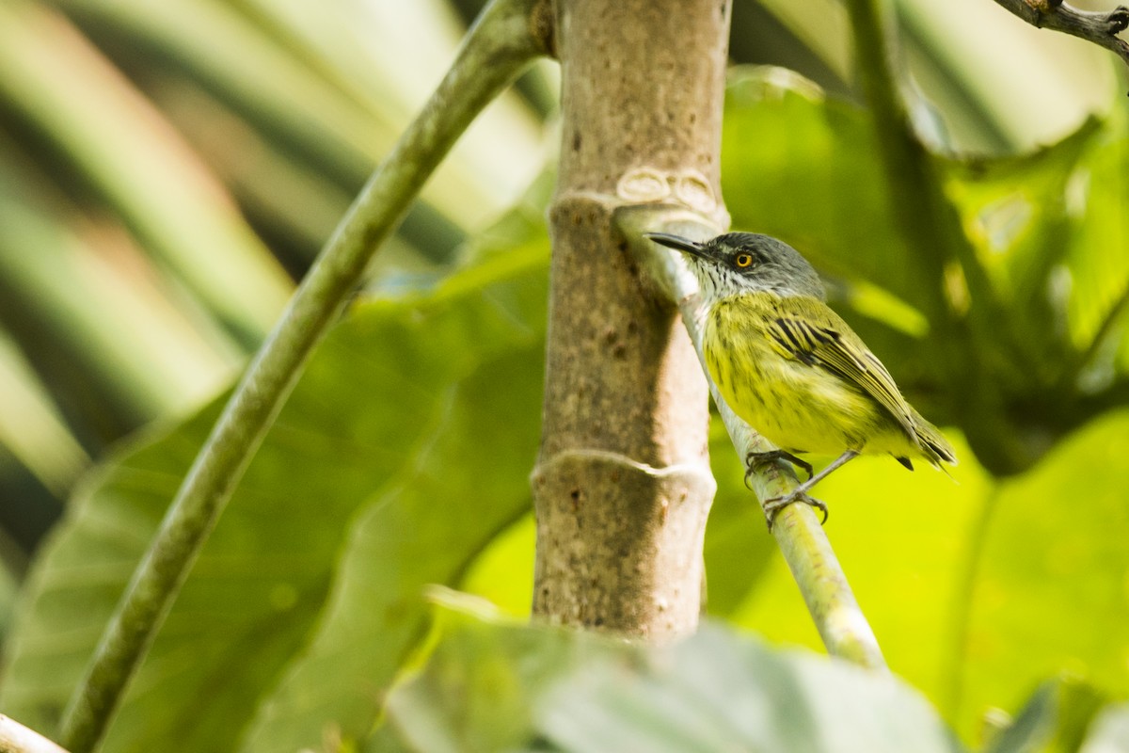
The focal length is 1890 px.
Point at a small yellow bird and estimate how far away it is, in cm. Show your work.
Pixel: (797, 363)
Edge pixels: (664, 232), (910, 470)
Apparent size = sqrt((910 - 664)**2 + (470 - 232)**2) = 342 px
Actual size ~ 8.5 cm
Depth = focal length * actual size / apparent size = 1890 * 8.5 / 342 = 47.0 cm
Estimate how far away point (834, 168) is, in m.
0.50
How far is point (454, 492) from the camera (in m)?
0.47
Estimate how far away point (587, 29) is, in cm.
38.4
